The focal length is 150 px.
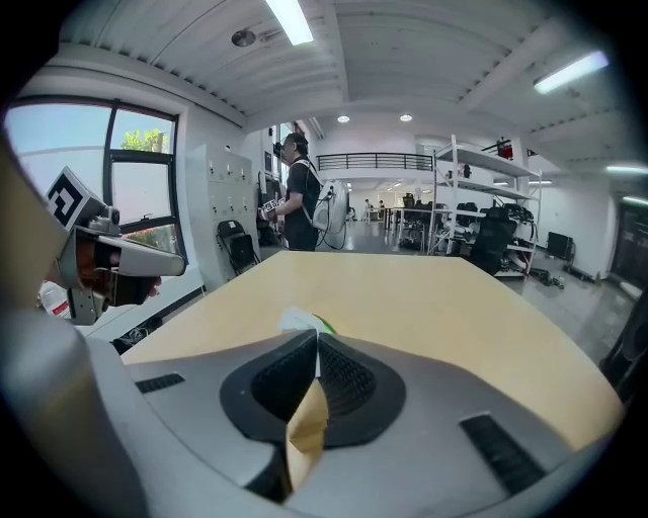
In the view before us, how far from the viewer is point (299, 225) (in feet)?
3.840

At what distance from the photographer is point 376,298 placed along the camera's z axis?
38.3cm

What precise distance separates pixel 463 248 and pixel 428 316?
2.050m

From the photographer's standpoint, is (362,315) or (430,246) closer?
(362,315)

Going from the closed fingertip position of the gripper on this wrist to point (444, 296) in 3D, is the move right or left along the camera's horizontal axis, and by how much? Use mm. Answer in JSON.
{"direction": "right", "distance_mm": 351}

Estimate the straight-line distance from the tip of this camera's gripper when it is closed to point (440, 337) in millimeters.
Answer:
285

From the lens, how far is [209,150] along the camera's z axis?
1.229m

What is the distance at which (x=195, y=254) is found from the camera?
5.422 ft

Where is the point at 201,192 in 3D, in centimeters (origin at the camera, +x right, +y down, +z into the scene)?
(-132.7, -74.2, 136.2)

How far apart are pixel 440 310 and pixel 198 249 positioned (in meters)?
2.257

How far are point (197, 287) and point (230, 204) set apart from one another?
1189mm

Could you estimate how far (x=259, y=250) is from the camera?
8.626 ft

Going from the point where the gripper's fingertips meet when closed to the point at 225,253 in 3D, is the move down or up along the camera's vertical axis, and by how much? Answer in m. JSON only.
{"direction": "up", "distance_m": 0.127}

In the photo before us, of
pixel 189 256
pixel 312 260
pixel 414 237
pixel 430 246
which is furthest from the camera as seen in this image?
pixel 414 237

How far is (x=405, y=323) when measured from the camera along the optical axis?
0.286m

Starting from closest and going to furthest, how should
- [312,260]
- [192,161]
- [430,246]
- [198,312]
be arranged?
[198,312], [312,260], [192,161], [430,246]

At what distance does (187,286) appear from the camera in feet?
5.174

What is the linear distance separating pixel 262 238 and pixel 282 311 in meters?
2.867

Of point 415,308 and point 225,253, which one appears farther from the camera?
point 225,253

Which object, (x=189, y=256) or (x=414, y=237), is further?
(x=414, y=237)

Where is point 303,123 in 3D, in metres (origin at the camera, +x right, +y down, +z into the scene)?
(-0.648, -4.745, 4.295)

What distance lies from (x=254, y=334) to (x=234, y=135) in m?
3.123

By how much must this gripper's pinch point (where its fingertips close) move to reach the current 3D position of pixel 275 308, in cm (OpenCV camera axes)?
(-10.6, 6.6, 25.2)

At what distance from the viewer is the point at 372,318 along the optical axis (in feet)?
1.027

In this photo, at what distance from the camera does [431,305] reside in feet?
1.089

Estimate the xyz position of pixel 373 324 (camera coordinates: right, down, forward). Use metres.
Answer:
(0.106, 0.134, 0.295)

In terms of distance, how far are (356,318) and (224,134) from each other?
9.885 feet
